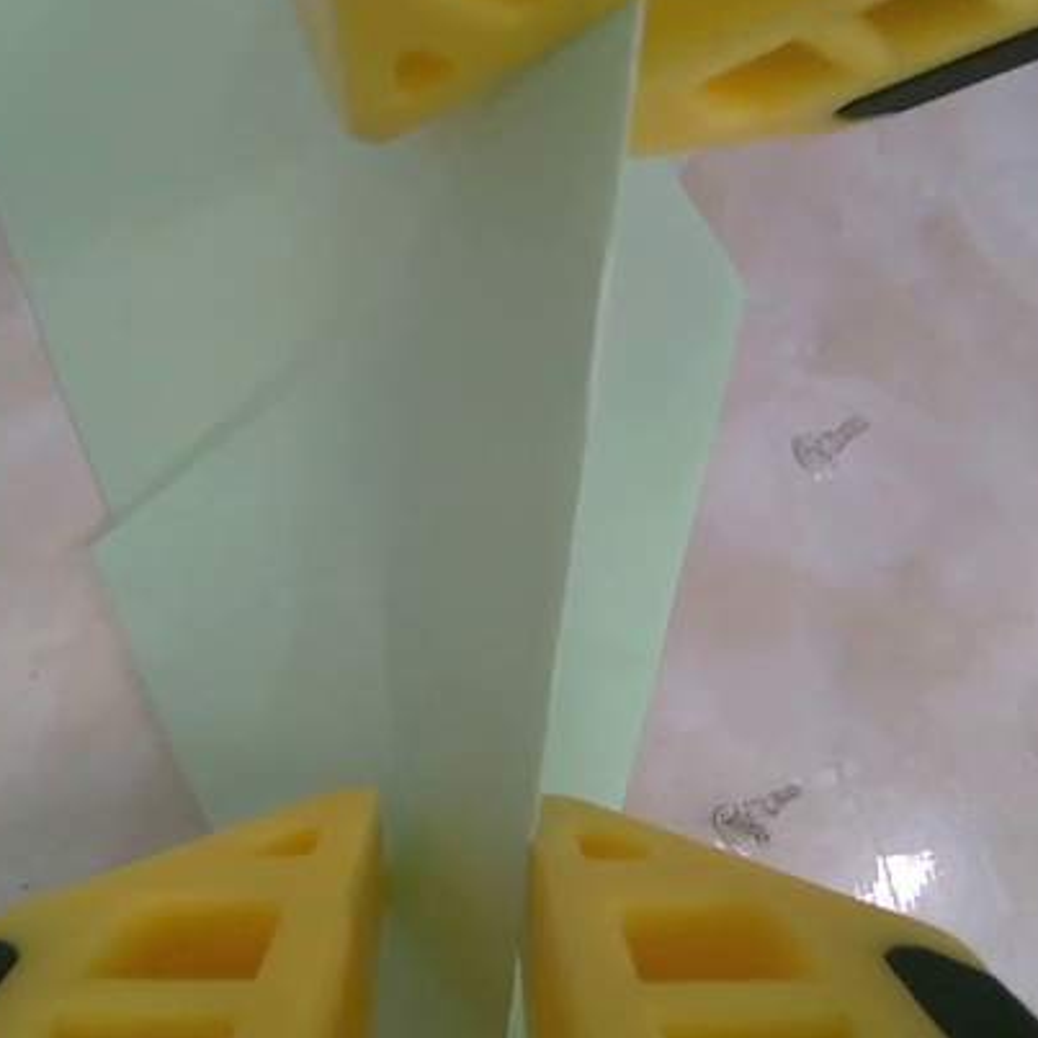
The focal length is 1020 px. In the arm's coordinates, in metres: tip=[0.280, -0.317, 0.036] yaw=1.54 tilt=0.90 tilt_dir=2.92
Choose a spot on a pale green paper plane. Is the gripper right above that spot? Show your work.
Pale green paper plane: pixel (488, 488)
Spot straight below the gripper: (453, 842)
Error right in the picture ≈ -0.001 m
Error up in the picture ≈ 0.029 m
Picture right, in the arm's axes = (cos(yaw), sin(yaw)) = (cos(1.54), sin(1.54)) = (0.031, 1.000)
Picture up, in the arm's axes = (-sin(yaw), cos(yaw)) = (-1.000, 0.031)
Move = error right * picture right + error up * picture up = -0.001 * (0.031, 1.000) + 0.029 * (-1.000, 0.031) = (-0.029, 0.000) m
Target = tip + move = (0.280, -0.317) + (-0.029, 0.000) = (0.251, -0.317) m
Length of the move = sqrt((-0.029)^2 + 0.000^2) = 0.029 m
Lined up (within 0.02 m)? 0.029 >= 0.02, so no
